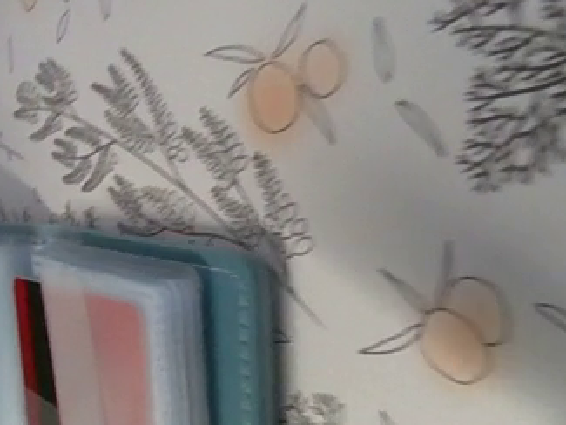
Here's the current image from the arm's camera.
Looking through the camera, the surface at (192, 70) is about 5 inches away.
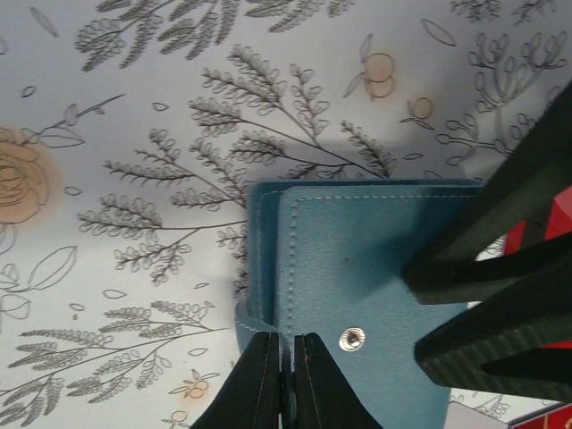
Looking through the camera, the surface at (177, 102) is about 4 inches away.
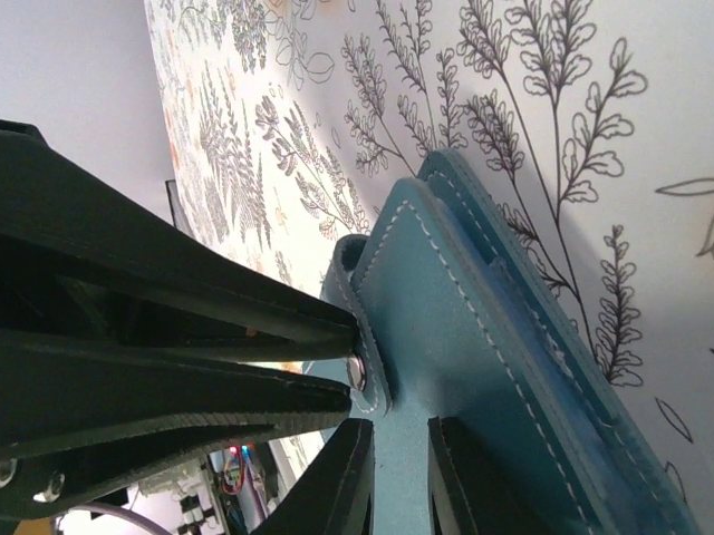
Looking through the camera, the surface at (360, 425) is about 3 inches away.
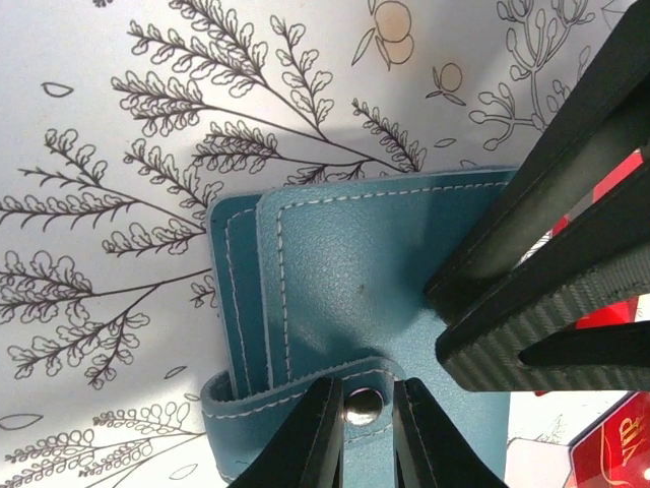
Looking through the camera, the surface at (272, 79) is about 4 inches away.
